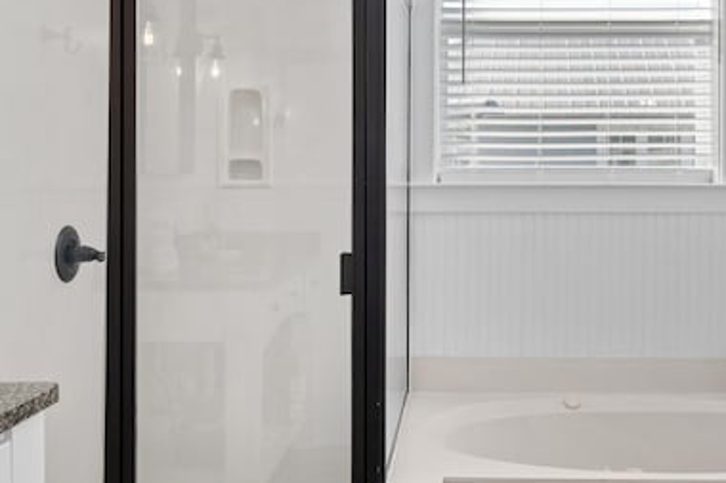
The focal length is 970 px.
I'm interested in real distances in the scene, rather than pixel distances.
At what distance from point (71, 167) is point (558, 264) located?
161 cm

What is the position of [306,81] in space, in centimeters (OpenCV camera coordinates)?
(-13, -37, 225)

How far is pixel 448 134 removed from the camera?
3.28 m

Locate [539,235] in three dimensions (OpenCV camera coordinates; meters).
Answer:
(0.59, -0.02, 3.21)

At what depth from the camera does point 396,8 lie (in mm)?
2615

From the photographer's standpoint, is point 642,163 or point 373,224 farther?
point 642,163

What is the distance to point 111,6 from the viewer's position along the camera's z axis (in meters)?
2.29

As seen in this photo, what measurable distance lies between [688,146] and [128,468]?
2.03 metres

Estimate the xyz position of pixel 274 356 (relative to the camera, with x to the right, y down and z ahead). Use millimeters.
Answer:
(-203, 265, 2309)

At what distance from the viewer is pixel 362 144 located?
2242mm

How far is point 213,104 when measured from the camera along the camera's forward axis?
2.27 metres

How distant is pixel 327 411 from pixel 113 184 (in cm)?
72

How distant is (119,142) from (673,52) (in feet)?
6.20

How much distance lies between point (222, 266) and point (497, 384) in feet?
4.26

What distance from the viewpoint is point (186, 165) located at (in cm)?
229

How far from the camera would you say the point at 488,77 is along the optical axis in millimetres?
3261

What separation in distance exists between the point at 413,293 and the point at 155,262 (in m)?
1.15

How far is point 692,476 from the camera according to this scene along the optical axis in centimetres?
237

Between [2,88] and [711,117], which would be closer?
[2,88]

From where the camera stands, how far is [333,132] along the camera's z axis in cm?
225

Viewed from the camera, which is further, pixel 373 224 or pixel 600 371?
pixel 600 371
